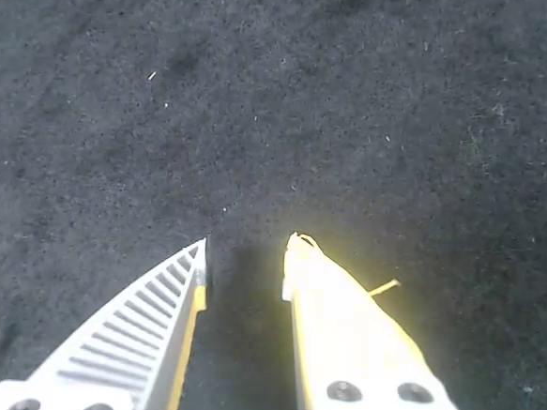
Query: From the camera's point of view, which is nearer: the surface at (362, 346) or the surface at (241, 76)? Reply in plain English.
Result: The surface at (362, 346) is closer.
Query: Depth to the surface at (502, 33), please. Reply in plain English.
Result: Its depth is about 14.0 centimeters.
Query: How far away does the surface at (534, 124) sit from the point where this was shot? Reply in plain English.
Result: It's 13.9 centimeters away.
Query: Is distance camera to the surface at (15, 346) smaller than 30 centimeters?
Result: yes
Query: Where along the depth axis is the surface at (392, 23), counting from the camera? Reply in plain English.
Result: Its depth is about 13.9 centimeters.
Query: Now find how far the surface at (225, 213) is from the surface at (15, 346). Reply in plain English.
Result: That's roughly 7.7 centimeters.
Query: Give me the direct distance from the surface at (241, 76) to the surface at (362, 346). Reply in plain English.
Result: They're about 9.1 centimeters apart.
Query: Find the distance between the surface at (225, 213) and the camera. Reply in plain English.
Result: The camera is 13.5 centimeters from the surface at (225, 213).
